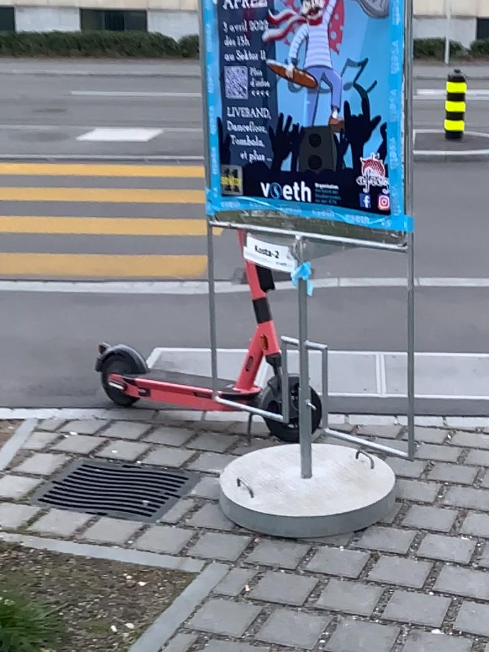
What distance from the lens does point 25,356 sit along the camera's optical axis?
475 centimetres

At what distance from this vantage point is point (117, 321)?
15.5ft

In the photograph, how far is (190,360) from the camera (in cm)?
472

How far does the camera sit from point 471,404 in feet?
15.0

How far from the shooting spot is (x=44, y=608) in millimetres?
3027

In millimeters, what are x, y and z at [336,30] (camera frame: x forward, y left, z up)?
(3201, -290, 940)

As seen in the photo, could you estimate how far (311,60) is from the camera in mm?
3303

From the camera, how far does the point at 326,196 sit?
3.39m

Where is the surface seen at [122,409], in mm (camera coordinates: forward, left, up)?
(4667, 534, -361)

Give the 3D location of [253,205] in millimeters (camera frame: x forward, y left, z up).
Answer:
(3627, -31, 424)

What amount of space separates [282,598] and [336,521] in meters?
0.46

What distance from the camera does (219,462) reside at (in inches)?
157

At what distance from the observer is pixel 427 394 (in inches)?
185
